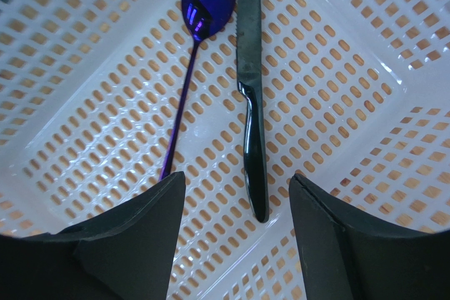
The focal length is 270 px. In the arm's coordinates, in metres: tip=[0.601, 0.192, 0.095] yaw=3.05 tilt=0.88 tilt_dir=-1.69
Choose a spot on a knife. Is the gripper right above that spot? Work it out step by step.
Knife: at (257, 165)
Where the gripper would land: (233, 170)
Offset right in the image ≈ 0.018 m
Offset up in the image ≈ 0.005 m
Image right, in the arm's axes = (cos(yaw), sin(yaw)) = (cos(3.05), sin(3.05)) = (-0.996, 0.091)
Image up, in the arm's axes = (-sin(yaw), cos(yaw)) = (-0.091, -0.996)
Move = offset right × image right + offset up × image up = 0.018 × (-0.996, 0.091) + 0.005 × (-0.091, -0.996) = (-0.018, -0.003) m
New position = tip + move = (0.601, 0.192) + (-0.018, -0.003) = (0.583, 0.189) m
Distance to move = √((-0.018)² + (-0.003)²) = 0.018 m
Lined up (within 0.02 m)? 0.018 < 0.02, so yes
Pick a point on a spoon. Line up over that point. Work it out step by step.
Spoon: at (205, 13)
Where the gripper would land: (233, 170)
Offset right in the image ≈ -0.021 m
Offset up in the image ≈ 0.118 m
Image right, in the arm's axes = (cos(yaw), sin(yaw)) = (cos(3.05), sin(3.05)) = (-0.996, 0.091)
Image up, in the arm's axes = (-sin(yaw), cos(yaw)) = (-0.091, -0.996)
Move = offset right × image right + offset up × image up = -0.021 × (-0.996, 0.091) + 0.118 × (-0.091, -0.996) = (0.010, -0.119) m
New position = tip + move = (0.601, 0.192) + (0.010, -0.119) = (0.611, 0.073) m
Distance to move = √(0.010² + (-0.119)²) = 0.119 m
Lined up already (within 0.02 m)? 0.119 ≥ 0.02, so no
